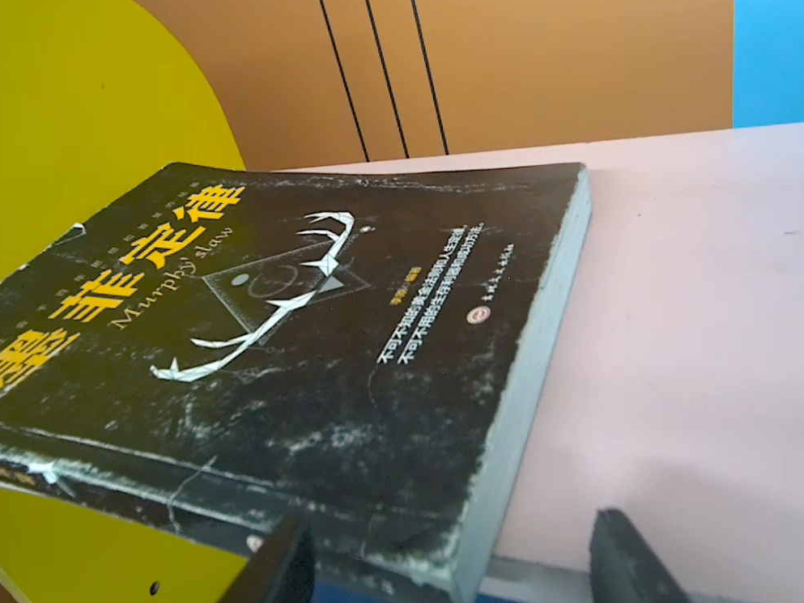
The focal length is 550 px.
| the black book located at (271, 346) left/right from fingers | Left 4.5 cm |
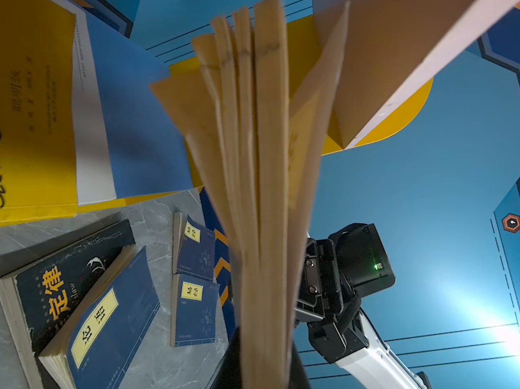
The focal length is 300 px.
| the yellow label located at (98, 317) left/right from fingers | Left 21.3 cm |
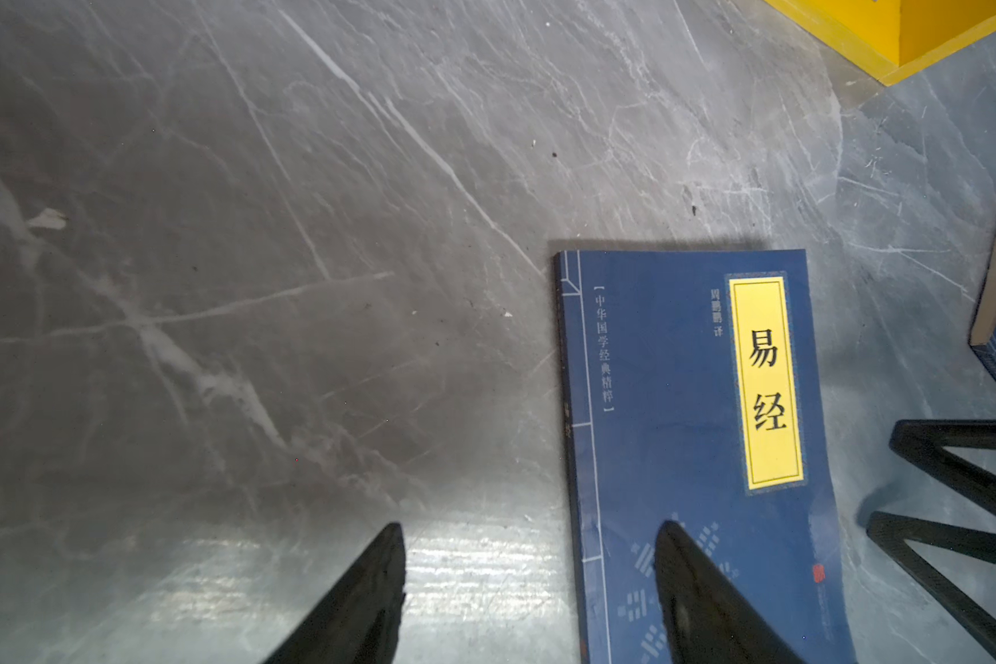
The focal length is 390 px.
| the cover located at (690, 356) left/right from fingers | Right 7.3 cm |
